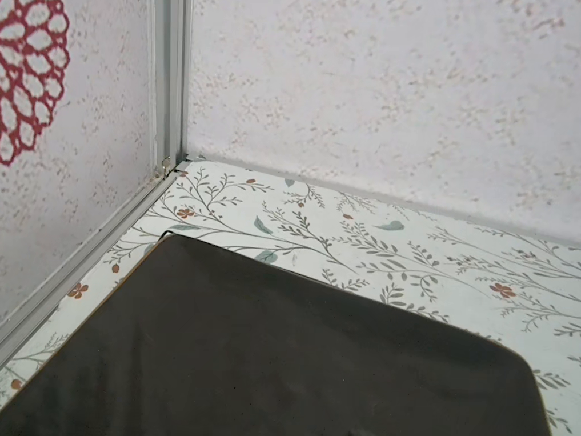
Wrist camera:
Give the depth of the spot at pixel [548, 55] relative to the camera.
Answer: 40.8 cm
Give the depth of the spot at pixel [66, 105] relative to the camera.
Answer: 30.1 cm
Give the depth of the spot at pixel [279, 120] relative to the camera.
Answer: 47.1 cm
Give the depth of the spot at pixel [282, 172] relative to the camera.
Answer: 49.6 cm
